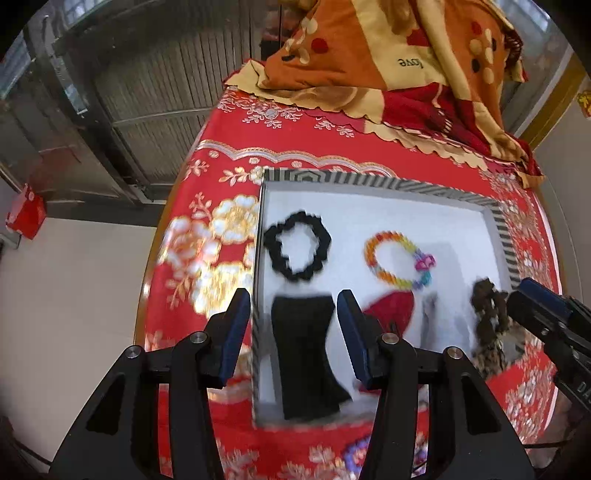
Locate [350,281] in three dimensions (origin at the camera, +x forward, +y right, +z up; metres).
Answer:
(0.209, 0.055, -0.038)

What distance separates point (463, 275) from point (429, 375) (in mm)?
223

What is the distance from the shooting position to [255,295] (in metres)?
0.17

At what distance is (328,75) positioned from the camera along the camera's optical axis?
0.30m

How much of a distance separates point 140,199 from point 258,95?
3.744 ft

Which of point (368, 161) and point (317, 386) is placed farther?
point (368, 161)

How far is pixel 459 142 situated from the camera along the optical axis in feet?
1.05

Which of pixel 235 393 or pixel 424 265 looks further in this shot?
pixel 424 265

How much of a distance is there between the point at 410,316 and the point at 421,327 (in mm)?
27

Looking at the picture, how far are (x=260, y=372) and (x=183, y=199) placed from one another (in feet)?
0.61

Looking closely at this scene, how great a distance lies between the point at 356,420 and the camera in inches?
5.21

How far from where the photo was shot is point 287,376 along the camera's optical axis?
0.14 m

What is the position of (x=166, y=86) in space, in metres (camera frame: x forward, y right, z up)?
(0.517, -0.403, 0.494)

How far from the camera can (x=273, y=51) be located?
454mm

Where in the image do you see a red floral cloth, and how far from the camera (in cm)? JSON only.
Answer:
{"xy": [236, 122], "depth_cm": 28.6}

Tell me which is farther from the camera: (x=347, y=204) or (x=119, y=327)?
(x=119, y=327)

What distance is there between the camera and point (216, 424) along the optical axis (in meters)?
0.15

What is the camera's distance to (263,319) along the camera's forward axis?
0.620 ft
